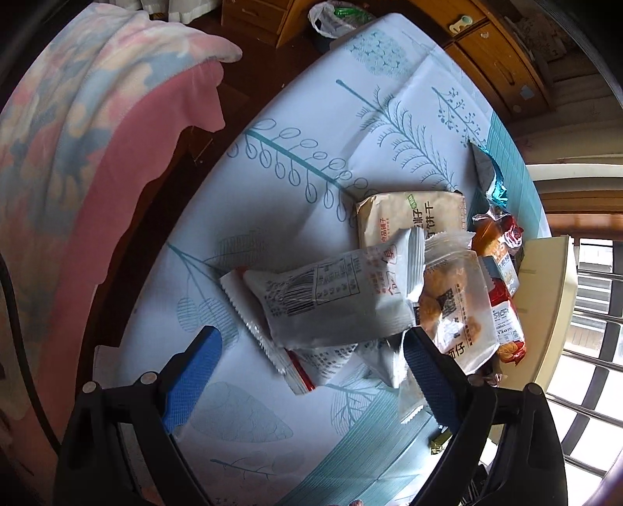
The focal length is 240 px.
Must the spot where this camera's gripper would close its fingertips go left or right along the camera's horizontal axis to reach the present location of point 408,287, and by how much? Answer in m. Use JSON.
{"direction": "right", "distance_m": 0.047}

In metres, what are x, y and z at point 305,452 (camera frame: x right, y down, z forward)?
(-0.004, 0.175, 0.173)

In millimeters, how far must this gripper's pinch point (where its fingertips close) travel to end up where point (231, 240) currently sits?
70

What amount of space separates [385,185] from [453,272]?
0.274ft

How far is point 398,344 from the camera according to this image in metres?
0.108

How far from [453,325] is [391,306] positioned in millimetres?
83

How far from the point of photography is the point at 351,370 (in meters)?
0.177

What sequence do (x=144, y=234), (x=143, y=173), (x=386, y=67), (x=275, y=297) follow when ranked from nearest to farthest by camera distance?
1. (x=275, y=297)
2. (x=386, y=67)
3. (x=143, y=173)
4. (x=144, y=234)

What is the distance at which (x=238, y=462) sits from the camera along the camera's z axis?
0.153 metres

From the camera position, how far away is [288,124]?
0.479ft

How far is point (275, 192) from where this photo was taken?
5.84 inches

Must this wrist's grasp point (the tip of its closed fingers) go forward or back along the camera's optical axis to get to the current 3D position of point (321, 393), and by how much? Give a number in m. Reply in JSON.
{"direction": "forward", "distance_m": 0.040}

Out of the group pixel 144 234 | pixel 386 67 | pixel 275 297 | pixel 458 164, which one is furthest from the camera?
pixel 144 234

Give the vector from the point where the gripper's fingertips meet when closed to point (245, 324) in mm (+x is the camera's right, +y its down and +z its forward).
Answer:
(-39, 2, 9)

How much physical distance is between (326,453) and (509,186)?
41.1 centimetres

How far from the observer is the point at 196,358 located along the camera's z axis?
0.273 ft

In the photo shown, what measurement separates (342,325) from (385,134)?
0.516 feet

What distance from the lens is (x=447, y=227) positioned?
0.181 metres

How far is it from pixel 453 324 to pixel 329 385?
0.105 meters

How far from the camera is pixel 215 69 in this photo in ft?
0.989

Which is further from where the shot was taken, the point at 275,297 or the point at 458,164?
the point at 458,164

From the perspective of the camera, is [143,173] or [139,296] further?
[143,173]

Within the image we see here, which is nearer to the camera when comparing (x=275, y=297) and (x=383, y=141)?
(x=275, y=297)

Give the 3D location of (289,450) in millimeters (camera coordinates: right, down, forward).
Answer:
(-18, 168, 168)

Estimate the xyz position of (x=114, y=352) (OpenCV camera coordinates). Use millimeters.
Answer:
(-139, 63, 120)

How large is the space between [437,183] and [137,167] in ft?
1.469

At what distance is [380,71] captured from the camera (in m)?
0.165
